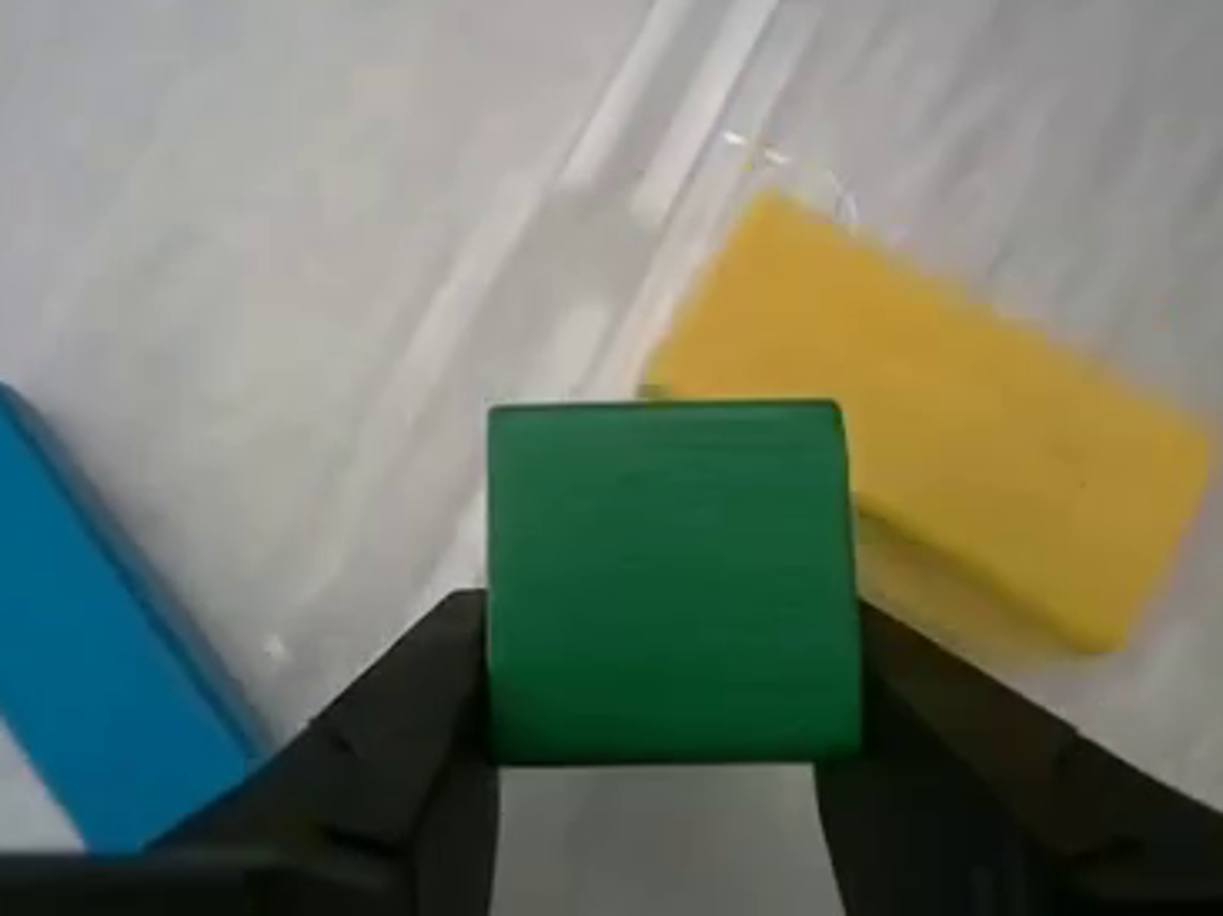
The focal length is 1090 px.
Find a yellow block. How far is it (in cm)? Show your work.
Location: (937, 459)
Edge pixels: (677, 298), (1162, 581)
Size in pixels = sqrt((1162 - 677)^2 + (581 - 298)^2) = 562 px
Physical size: about 6.1 cm
Depth = focal length * physical size / size in pixels = 1090 * 6.1 / 562 = 11.8 cm
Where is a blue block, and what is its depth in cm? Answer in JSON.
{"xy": [61, 616], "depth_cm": 13.8}
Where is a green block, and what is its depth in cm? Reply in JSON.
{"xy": [669, 583], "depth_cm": 8.4}
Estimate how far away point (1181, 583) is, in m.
0.145
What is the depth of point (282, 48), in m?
0.174
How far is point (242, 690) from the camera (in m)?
0.149
